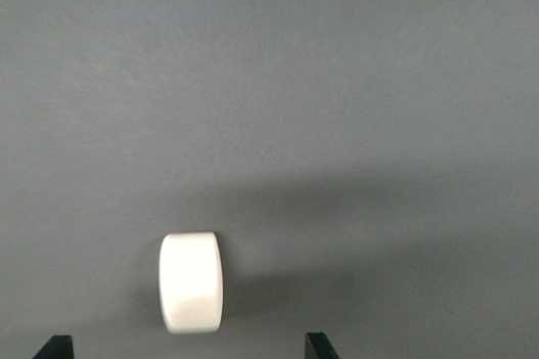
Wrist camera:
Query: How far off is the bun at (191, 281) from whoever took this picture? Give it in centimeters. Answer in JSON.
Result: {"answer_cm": 23.0}
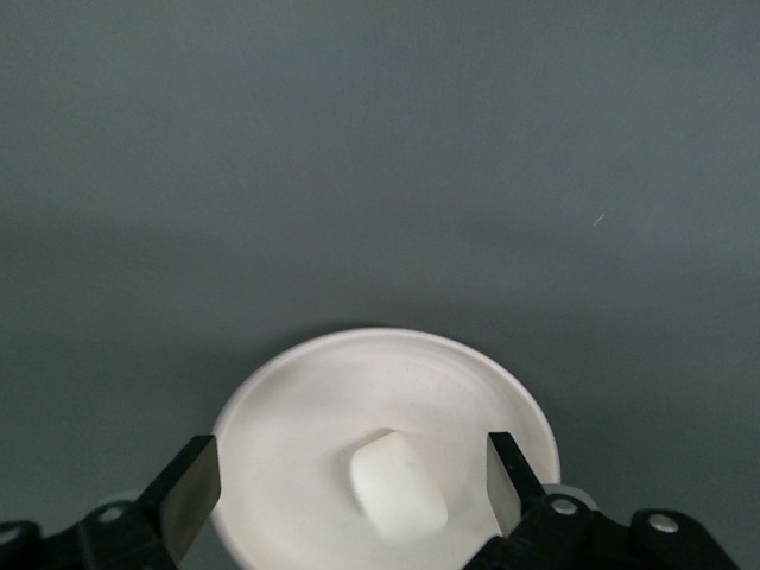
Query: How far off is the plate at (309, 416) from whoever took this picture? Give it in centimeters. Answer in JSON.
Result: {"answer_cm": 26.8}
